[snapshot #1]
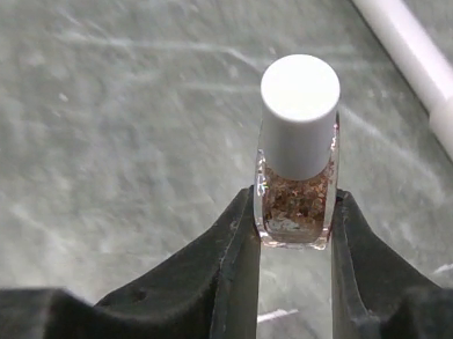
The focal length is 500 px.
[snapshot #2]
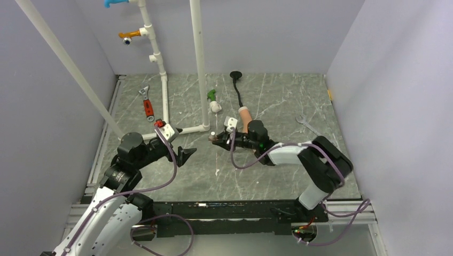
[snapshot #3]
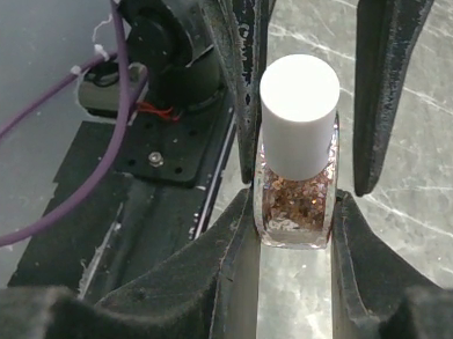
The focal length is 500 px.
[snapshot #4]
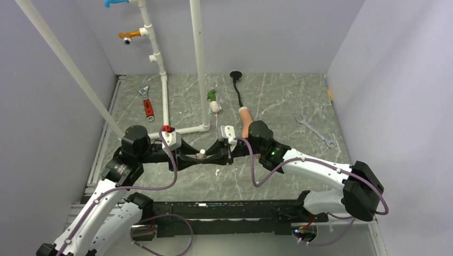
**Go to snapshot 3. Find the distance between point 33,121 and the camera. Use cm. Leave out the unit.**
48.0

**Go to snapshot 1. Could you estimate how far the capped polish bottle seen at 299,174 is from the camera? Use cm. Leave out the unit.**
11.3

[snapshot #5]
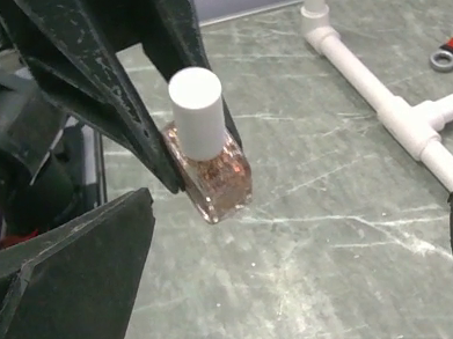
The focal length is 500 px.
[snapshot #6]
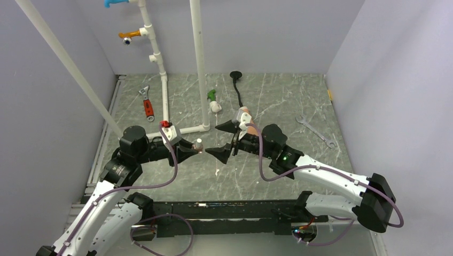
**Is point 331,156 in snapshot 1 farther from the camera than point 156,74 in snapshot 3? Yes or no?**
no

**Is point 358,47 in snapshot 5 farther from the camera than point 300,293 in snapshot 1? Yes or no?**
yes

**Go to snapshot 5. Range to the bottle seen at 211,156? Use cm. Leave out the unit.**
17.3

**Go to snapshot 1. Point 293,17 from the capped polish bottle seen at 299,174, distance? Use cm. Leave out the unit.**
23.5

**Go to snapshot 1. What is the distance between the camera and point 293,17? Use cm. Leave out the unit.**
32.3

